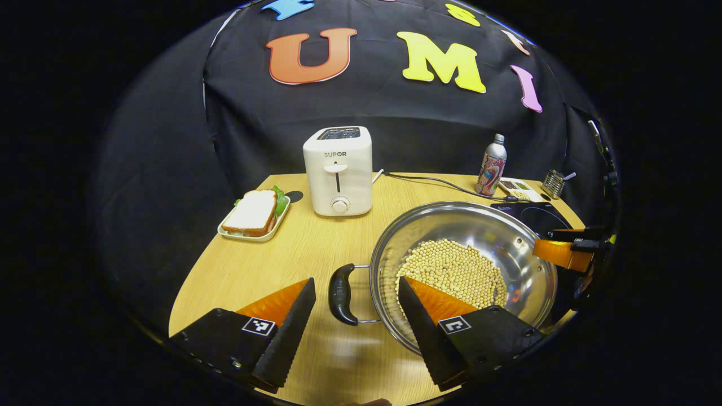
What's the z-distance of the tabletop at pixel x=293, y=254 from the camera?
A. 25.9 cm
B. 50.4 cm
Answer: A
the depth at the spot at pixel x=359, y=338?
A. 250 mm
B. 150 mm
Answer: B
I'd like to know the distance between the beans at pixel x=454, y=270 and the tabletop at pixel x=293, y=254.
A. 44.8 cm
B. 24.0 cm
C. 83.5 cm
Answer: B
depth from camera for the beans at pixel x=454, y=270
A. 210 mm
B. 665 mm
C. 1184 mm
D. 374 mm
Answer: A
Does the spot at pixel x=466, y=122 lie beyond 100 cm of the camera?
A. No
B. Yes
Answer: A
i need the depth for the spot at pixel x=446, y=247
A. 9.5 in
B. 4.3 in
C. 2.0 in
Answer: A
